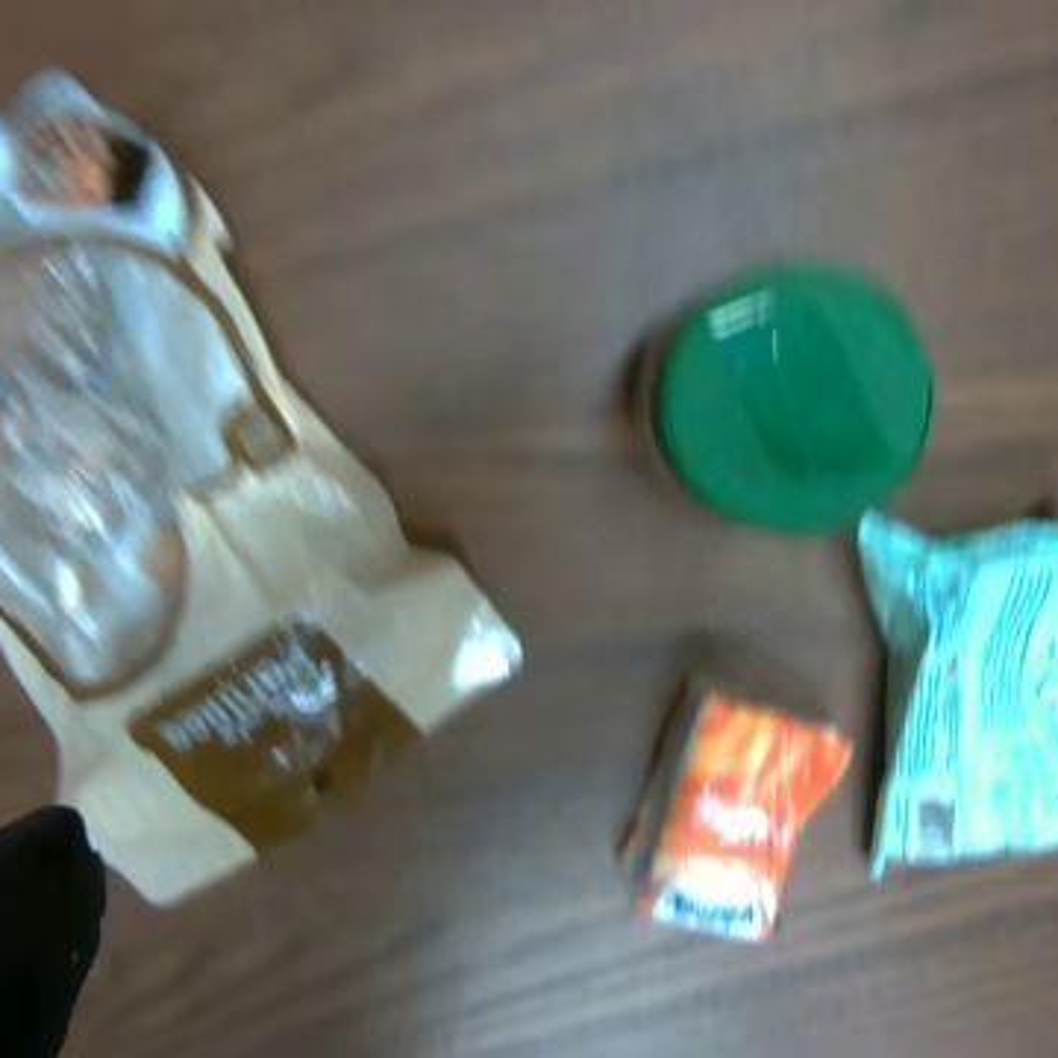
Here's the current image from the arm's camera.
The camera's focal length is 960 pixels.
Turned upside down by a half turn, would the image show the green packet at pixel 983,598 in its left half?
yes

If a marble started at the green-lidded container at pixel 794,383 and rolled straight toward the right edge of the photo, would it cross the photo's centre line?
no

